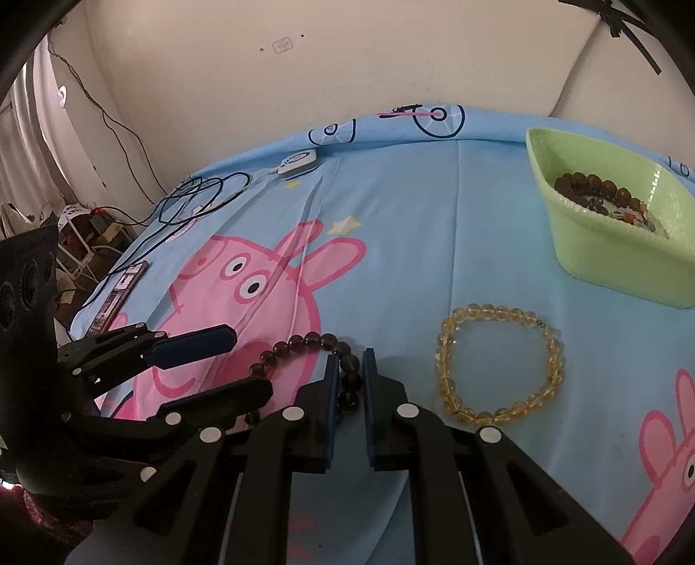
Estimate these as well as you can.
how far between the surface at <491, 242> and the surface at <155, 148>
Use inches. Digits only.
30.5

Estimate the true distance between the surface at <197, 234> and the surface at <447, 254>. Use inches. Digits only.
12.4

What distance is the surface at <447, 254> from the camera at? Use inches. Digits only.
6.3

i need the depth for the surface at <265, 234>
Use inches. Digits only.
9.7

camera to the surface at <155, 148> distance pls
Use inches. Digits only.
19.3

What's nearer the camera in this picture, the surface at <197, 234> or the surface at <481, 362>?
surface at <481, 362>

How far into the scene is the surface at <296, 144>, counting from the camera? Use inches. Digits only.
14.7

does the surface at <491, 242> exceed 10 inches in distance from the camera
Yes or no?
No.

